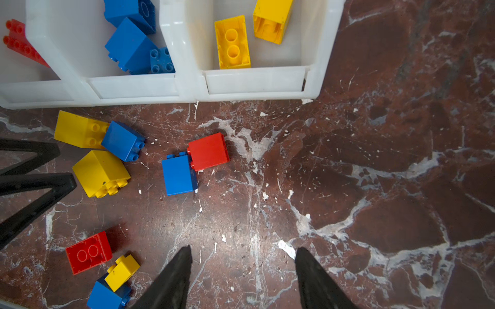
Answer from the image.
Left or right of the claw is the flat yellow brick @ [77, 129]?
left
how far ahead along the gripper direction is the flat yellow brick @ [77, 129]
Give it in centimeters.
12.6 centimeters
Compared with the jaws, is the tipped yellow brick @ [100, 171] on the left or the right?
left
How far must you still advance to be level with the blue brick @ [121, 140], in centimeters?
13.1 centimeters
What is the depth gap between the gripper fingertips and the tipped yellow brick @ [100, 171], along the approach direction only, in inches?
4.1 inches
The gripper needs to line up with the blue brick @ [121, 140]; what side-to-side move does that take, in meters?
left by 0.139 meters
